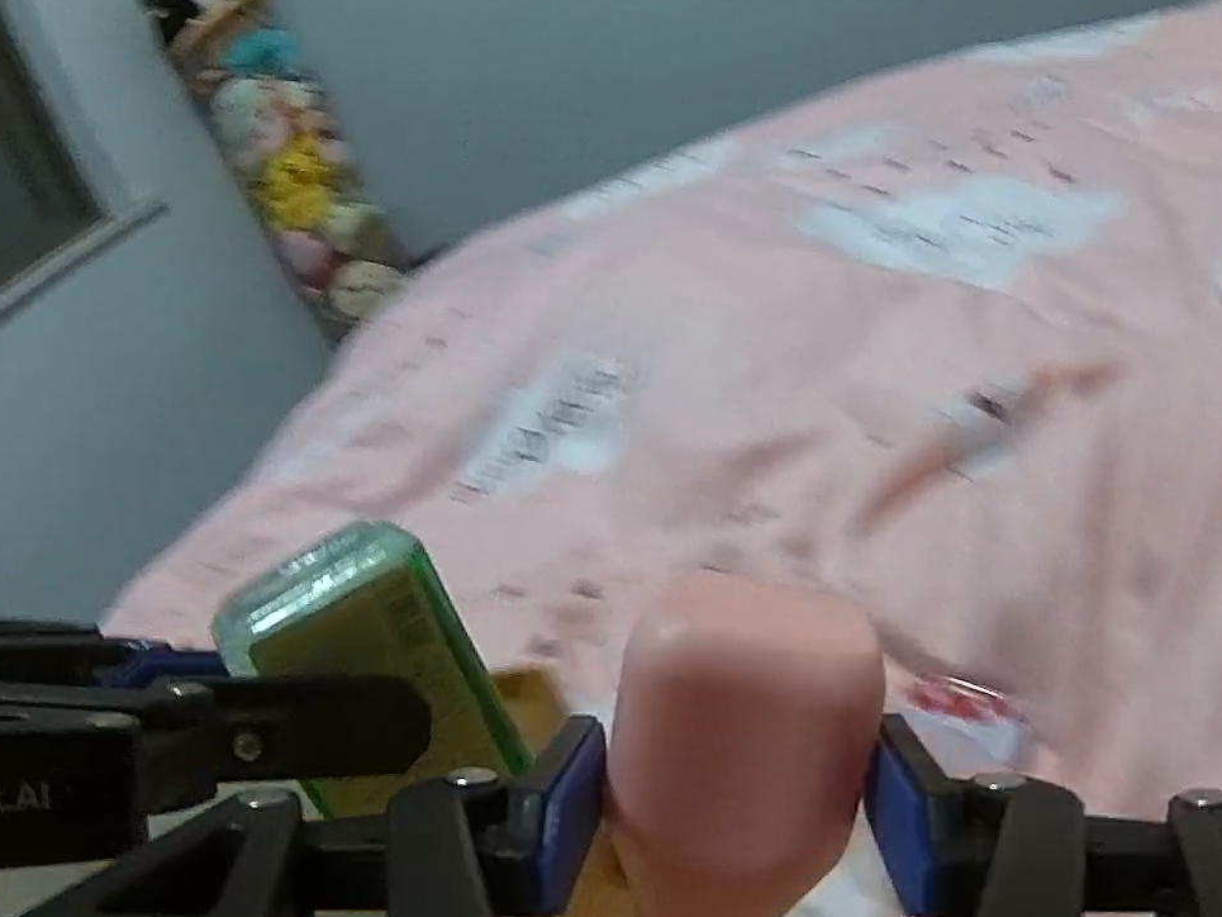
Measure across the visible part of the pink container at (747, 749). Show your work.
Actual size ≈ 3.6 cm
Opposite edges: (608, 759), (860, 798)
Apparent size = √((860 − 608)² + (798 − 759)²) = 255 px
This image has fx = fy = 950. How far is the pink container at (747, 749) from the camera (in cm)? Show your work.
Depth = focal length × actual size / apparent size = 950 × 3.6 / 255 = 13.4 cm
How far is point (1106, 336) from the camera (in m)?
0.504
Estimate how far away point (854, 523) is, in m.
0.389
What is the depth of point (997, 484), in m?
0.357
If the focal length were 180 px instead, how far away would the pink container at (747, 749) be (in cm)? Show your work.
Depth = focal length × actual size / apparent size = 180 × 3.6 / 255 = 2.5 cm
